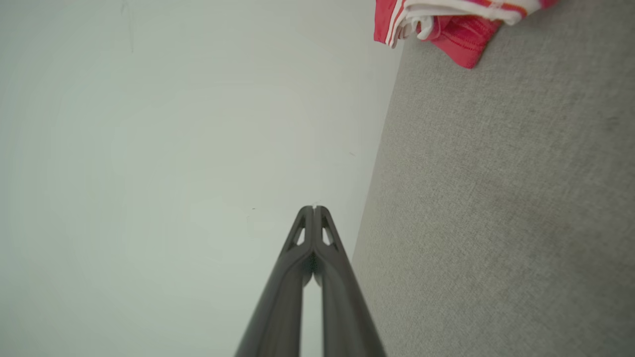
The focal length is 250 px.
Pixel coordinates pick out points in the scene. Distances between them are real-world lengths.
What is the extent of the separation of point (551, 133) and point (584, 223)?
48mm

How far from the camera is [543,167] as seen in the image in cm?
12.7

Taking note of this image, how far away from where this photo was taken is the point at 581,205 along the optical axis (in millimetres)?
106

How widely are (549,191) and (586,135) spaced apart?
0.031 m

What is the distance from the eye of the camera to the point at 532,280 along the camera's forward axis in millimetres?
125

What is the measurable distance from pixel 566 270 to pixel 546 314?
0.080 feet

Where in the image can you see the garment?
[446, 25]

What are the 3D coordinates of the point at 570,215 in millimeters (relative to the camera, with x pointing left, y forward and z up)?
(-119, 110, -18)

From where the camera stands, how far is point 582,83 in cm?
11.0

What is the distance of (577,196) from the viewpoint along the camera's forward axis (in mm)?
108

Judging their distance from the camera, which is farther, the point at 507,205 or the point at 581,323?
the point at 507,205

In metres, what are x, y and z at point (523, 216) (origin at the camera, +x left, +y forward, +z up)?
(-0.115, 0.134, -0.022)

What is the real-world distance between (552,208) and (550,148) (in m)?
0.031

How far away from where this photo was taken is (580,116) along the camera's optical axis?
11.0 centimetres

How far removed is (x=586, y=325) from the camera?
0.321 ft

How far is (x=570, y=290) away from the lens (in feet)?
0.348

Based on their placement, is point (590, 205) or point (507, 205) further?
point (507, 205)
